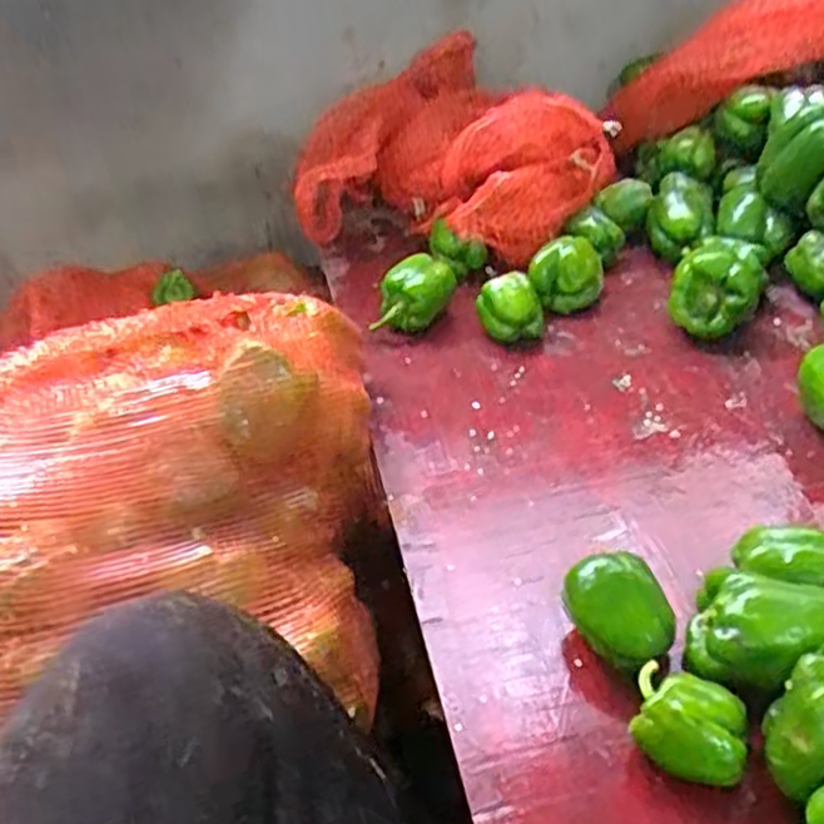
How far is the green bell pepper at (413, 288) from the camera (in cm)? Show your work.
Endpoints: (379, 284), (457, 284)
Actual size ≈ 8.2 cm
Apparent size = 457 - 379 = 78 px
Focal length ≈ 860 px
Depth = focal length · actual size / apparent size = 860 · 8.2 / 78 = 90.4 cm
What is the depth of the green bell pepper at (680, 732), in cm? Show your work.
Endpoints: (630, 719), (747, 762)
Actual size ≈ 7.1 cm
Apparent size = √((747 - 630)² + (762 - 719)²) = 125 px
Depth = focal length · actual size / apparent size = 860 · 7.1 / 125 = 48.8 cm
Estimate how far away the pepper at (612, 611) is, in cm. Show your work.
Endpoints: (588, 555), (649, 661)
Actual size ≈ 7.9 cm
Apparent size = √((649 - 588)² + (661 - 555)²) = 122 px
Depth = focal length · actual size / apparent size = 860 · 7.9 / 122 = 55.7 cm
